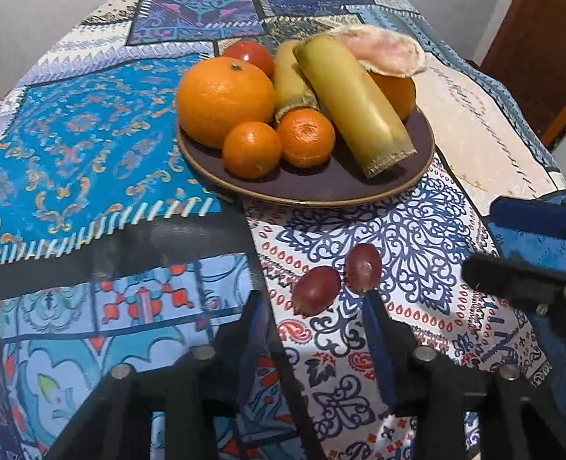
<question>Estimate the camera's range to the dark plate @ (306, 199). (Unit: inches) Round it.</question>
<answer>Approx. 6 inches.</answer>
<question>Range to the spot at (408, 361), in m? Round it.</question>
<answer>Approx. 0.07 metres.</answer>
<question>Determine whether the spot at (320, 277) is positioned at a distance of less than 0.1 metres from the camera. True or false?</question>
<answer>False.</answer>
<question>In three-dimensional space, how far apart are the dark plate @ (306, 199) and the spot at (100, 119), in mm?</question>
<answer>Approx. 199 millimetres.</answer>
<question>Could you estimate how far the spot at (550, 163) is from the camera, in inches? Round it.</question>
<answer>Approx. 10 inches.</answer>
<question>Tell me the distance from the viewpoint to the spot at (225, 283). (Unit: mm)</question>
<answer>Approx. 146 millimetres.</answer>
